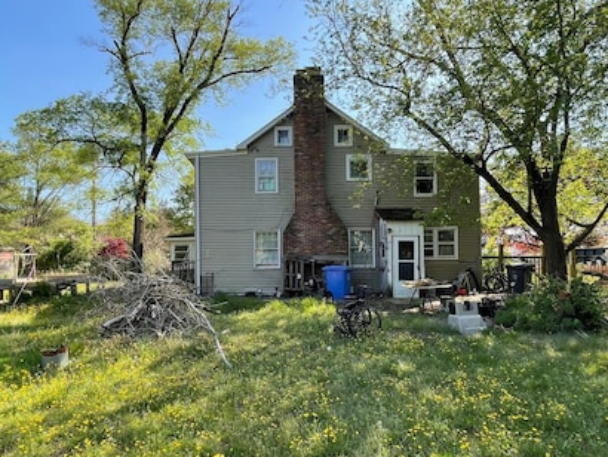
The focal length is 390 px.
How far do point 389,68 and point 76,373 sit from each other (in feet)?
37.0

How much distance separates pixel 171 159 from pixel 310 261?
8459 mm

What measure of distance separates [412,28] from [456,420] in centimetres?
1097

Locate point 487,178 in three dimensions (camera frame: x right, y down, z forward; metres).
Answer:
(5.60, -1.48, 12.14)

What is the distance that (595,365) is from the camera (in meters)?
5.97

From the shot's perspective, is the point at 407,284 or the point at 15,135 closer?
the point at 407,284

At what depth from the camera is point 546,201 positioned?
446 inches

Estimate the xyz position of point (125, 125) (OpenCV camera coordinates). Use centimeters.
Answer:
(-769, -438, 1699)

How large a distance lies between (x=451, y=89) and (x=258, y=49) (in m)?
9.92

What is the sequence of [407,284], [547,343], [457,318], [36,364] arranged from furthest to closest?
1. [407,284]
2. [457,318]
3. [547,343]
4. [36,364]

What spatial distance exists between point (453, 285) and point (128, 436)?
1080 centimetres

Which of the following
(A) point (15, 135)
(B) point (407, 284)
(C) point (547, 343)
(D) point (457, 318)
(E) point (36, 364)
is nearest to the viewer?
(E) point (36, 364)

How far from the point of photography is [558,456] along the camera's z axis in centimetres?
337

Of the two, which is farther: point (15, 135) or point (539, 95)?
point (15, 135)

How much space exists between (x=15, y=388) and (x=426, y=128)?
37.5ft

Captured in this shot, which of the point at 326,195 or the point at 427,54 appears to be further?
the point at 326,195

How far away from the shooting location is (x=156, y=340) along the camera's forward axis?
7741 mm

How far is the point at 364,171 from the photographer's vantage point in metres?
15.9

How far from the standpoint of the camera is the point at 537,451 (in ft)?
11.3

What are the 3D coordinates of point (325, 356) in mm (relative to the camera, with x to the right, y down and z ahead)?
(367, 2220, 6614)

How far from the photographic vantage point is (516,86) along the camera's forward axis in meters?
10.0

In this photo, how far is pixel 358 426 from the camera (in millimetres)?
4014

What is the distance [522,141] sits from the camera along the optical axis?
33.8ft
